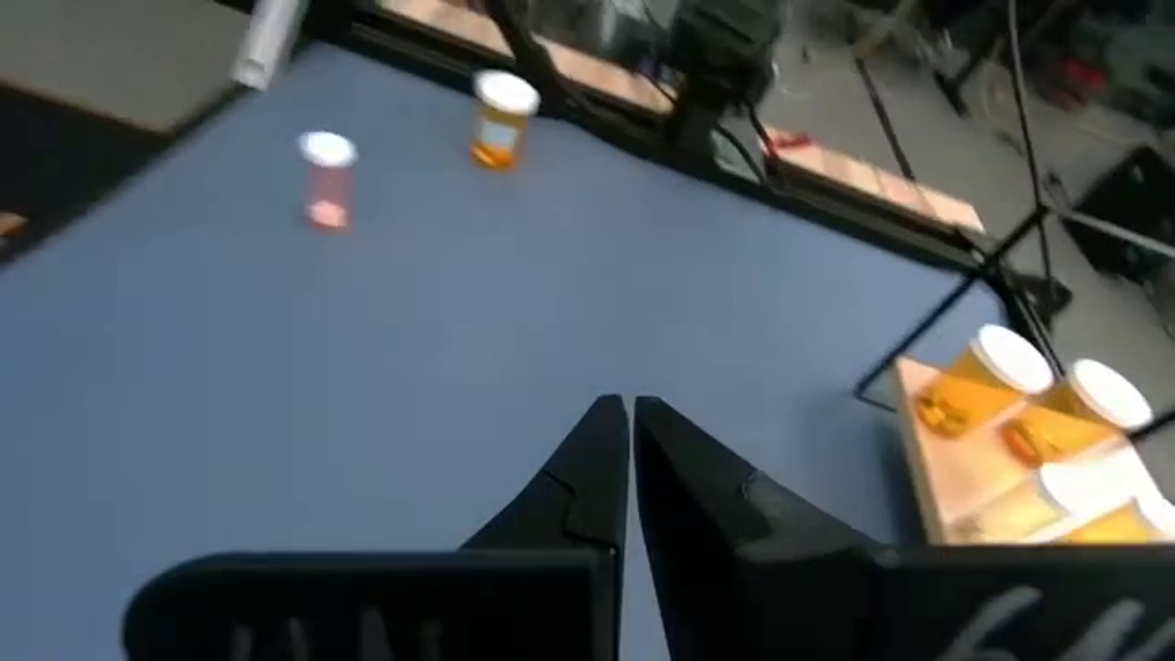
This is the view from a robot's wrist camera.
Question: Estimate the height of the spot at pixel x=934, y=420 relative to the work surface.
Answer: It's 50 millimeters up.

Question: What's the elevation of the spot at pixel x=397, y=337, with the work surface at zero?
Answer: Its height is 0 millimeters.

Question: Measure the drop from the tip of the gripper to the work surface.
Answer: The tips are 201 millimeters up.

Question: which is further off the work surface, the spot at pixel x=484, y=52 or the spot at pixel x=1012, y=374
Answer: The spot at pixel x=1012, y=374 is higher.

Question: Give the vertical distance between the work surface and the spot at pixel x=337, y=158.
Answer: It's 55 millimeters up.

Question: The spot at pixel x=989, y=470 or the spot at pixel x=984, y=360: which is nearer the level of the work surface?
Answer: It's the spot at pixel x=989, y=470.

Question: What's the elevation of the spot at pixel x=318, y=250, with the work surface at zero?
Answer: It's 0 millimeters up.

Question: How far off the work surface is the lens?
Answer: It's 286 millimeters up.

